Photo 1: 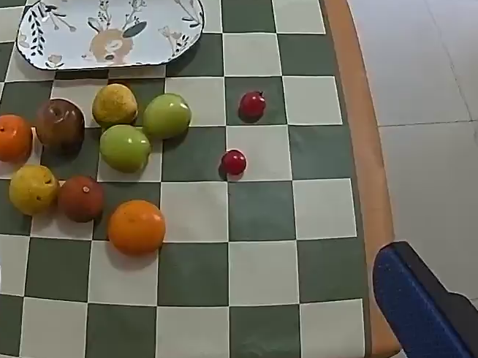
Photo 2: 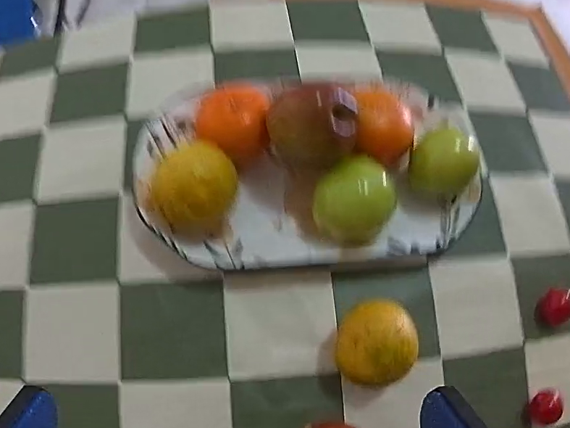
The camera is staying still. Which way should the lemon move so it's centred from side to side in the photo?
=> left
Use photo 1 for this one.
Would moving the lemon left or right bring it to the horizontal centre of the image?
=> right
